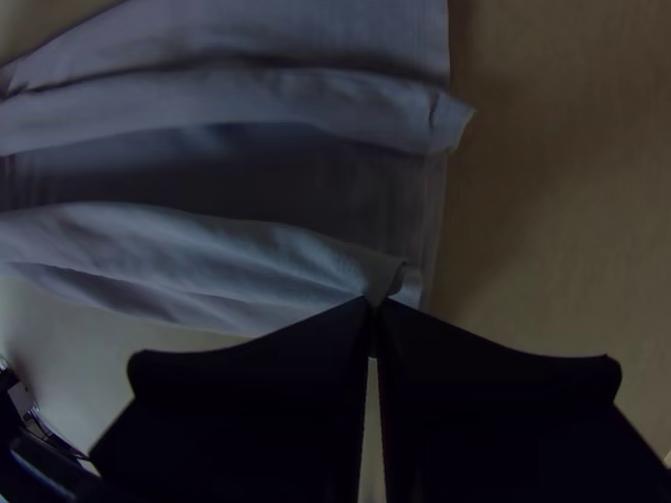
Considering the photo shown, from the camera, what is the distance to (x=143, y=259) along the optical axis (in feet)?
0.600

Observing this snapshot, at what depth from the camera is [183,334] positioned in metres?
0.214

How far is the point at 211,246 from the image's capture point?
0.546ft

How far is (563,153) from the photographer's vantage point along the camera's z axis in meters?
0.154

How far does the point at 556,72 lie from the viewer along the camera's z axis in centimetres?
14.0

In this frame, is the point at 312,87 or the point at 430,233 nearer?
the point at 312,87

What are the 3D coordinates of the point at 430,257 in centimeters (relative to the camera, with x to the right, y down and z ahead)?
(5.0, 0.3, 18.2)

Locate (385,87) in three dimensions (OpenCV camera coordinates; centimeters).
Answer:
(2.0, -7.0, 13.7)

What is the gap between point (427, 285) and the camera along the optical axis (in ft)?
0.620

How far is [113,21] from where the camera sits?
0.160m

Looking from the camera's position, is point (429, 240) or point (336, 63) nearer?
point (336, 63)

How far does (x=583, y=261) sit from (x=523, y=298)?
0.044 metres

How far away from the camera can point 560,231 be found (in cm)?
16.7

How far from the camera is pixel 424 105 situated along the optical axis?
137 mm

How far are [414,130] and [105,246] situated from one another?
194 mm

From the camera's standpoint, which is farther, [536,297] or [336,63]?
[536,297]

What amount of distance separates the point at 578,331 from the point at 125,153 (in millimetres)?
303

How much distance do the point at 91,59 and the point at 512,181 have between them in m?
0.283

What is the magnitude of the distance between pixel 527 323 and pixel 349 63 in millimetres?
180

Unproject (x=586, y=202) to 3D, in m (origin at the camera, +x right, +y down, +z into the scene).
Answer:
(0.141, -0.025, 0.159)

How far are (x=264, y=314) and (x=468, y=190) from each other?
12.6cm
